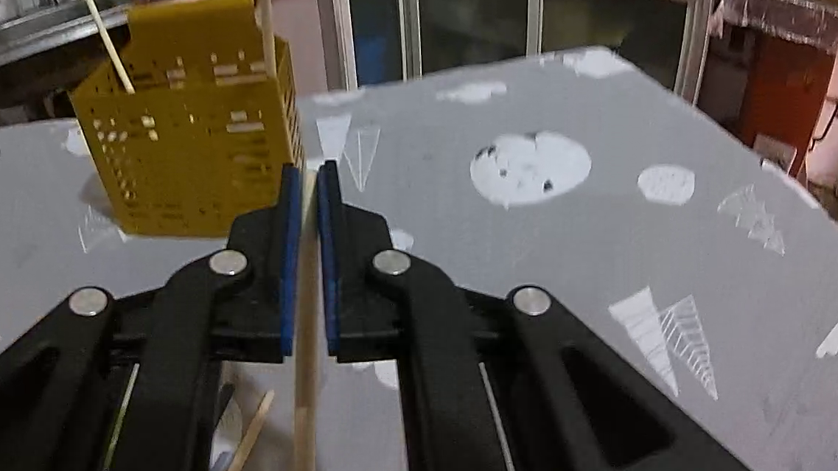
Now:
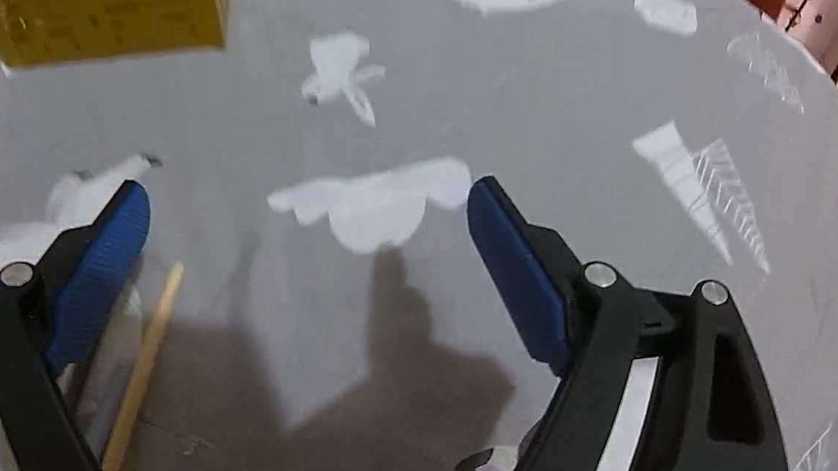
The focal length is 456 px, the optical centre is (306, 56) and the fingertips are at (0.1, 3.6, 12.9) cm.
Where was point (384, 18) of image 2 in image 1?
[427, 215]
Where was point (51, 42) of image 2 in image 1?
[164, 221]
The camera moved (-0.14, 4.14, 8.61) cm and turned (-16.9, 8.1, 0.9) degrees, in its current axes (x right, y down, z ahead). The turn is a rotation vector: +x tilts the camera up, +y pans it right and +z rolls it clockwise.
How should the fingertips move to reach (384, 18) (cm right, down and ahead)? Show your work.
Same point in image 1: (427, 215)
Lens distortion: too large to triangulate
Estimated depth ≈ 26.1 cm
Right of the camera = (x - centre x) · depth / focal length = (384 - 306) · 26.1 / 456 = 4.5 cm
Down from the camera = (y - centre y) · depth / focal length = (18 - 56) · 26.1 / 456 = -2.2 cm
Offset = (right, down, depth) - fingertips = (4.5, -2.2, 26.1) - (0.1, 3.6, 12.9) = (4.4, -5.8, 13.2) cm
Would the fingertips close on that exact spot? no
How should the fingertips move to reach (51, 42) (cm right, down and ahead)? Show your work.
Same point in image 1: (164, 221)
Lens distortion: too large to triangulate
Estimated depth ≈ 24.4 cm
Right of the camera ≈ -15.4 cm
Down from the camera ≈ -0.8 cm
Offset = (right, down, depth) - fingertips = (-15.4, -0.8, 24.4) - (0.1, 3.6, 12.9) = (-15.5, -4.4, 11.5) cm
Would the fingertips close on that exact spot? no
